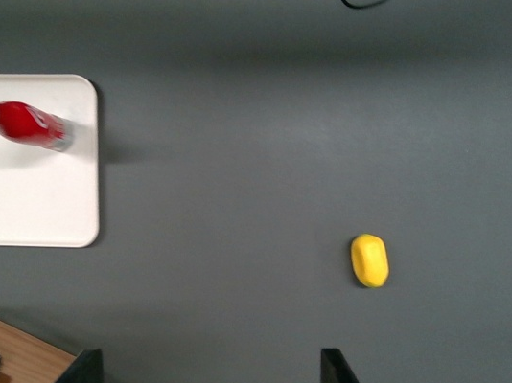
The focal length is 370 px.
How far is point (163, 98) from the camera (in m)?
0.571
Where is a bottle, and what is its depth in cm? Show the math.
Location: (20, 123)
Edge pixels: (8, 139), (23, 103)
Apparent size = sqrt((23 - 8)^2 + (139 - 103)^2) = 39 px
Physical size: about 4.9 cm
Depth = focal length * physical size / apparent size = 370 * 4.9 / 39 = 46.5 cm
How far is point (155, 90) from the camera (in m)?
0.571
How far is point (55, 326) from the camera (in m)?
0.610
